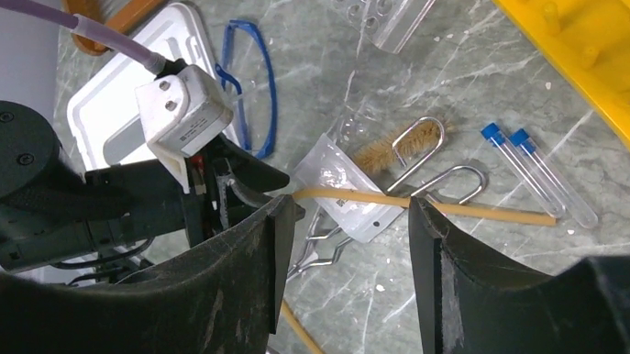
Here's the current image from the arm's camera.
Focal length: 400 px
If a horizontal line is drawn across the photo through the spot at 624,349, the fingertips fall above it.
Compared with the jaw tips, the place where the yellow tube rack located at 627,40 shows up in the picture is higher.
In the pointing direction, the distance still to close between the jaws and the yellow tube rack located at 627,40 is 13.7 centimeters.
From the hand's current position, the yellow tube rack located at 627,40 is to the right.
